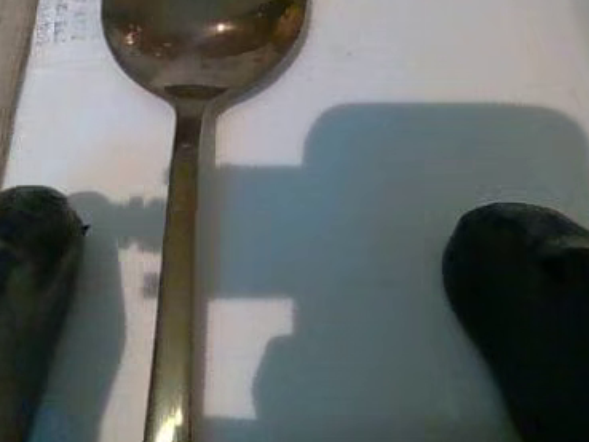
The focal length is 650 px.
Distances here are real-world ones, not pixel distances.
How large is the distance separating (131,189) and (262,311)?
0.031 metres

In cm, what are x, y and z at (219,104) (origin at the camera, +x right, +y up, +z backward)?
(-1.4, 2.1, -11.5)

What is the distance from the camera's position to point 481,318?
96 millimetres

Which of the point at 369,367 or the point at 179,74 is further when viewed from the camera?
the point at 179,74

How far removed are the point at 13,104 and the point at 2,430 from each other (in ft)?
0.215

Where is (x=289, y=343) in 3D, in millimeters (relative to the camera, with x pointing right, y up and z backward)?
(-1, -18, -96)

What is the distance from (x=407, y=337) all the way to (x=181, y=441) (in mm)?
36

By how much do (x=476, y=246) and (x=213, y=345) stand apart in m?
0.041

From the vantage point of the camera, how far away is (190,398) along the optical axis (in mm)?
91

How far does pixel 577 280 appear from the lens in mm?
78

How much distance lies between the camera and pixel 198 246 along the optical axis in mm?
102

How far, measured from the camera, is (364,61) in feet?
0.399

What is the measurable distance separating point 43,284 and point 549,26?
10.1 cm

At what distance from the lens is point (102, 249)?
0.102m

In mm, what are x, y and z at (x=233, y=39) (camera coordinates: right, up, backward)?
(-11, 33, -115)

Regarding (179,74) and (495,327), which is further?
(179,74)

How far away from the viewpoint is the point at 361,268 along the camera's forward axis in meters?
0.102

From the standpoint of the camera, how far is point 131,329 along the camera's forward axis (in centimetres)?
9.6

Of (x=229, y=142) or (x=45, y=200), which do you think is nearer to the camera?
(x=45, y=200)

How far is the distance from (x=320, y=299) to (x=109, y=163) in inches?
1.71

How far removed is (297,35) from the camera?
124 millimetres
